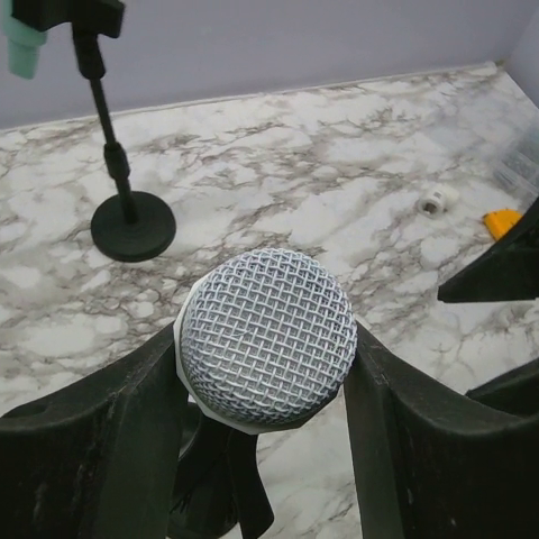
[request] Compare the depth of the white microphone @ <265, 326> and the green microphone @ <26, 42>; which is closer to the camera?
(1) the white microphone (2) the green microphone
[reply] 1
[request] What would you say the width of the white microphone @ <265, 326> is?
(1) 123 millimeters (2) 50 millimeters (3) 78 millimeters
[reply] 2
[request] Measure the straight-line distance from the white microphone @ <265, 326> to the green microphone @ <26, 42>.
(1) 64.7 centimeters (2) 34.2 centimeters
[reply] 2
